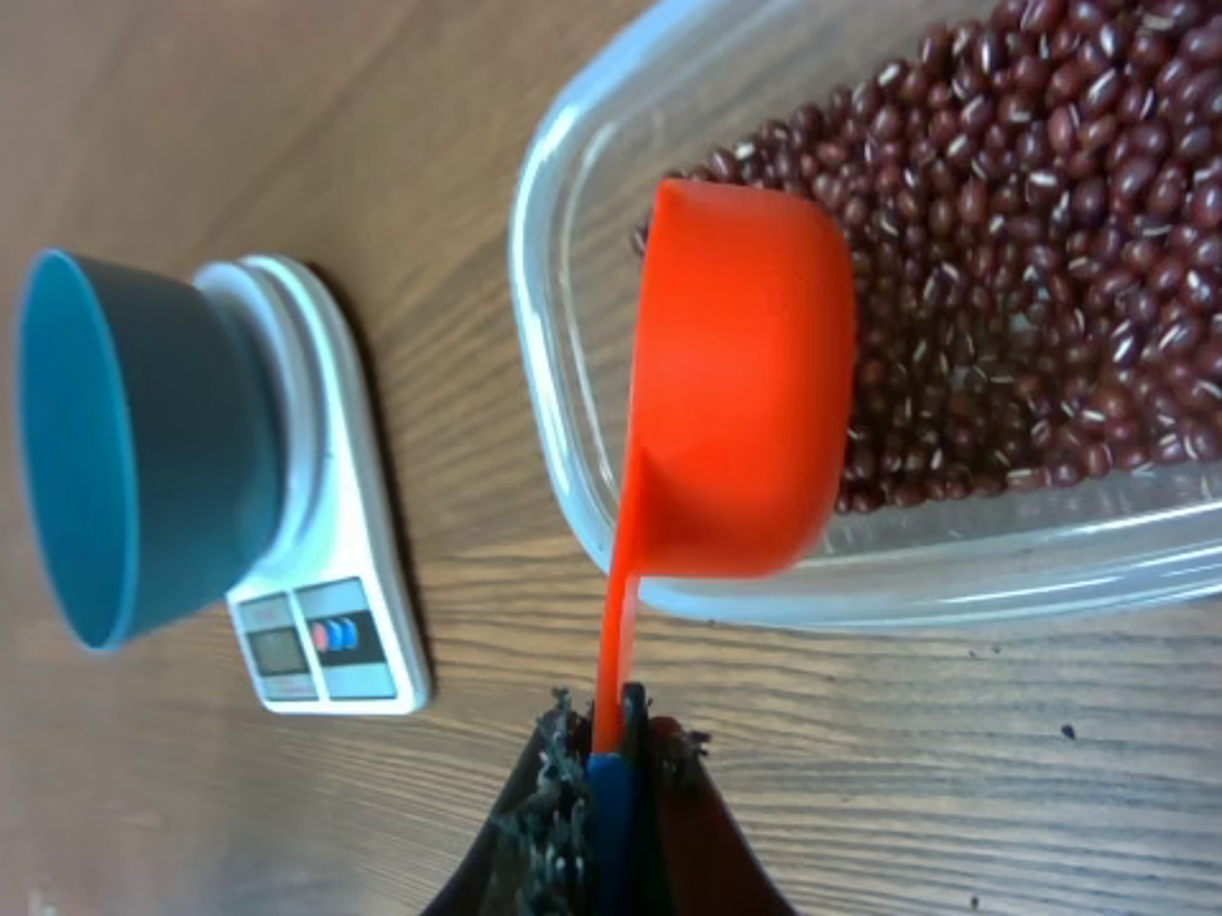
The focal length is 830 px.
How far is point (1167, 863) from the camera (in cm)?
17.4
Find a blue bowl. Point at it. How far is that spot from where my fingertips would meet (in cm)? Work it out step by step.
Where the fingertips would meet: at (632, 756), depth ≈ 9.5 cm
Blue bowl: at (144, 391), depth ≈ 29.0 cm
Forward = object depth - fingertip depth = 29.0 - 9.5 = 19.5 cm
Right of the fingertips ≈ -17.2 cm
Down from the fingertips ≈ -5.6 cm
Total distance = sqrt(forward^2 + right^2 + down^2) = sqrt(19.5^2 + (-17.2)^2 + (-5.6)^2) = 26.6 cm
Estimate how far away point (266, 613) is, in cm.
41.7
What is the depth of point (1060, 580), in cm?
11.6
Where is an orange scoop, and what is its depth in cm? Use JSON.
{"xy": [746, 320], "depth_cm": 10.9}
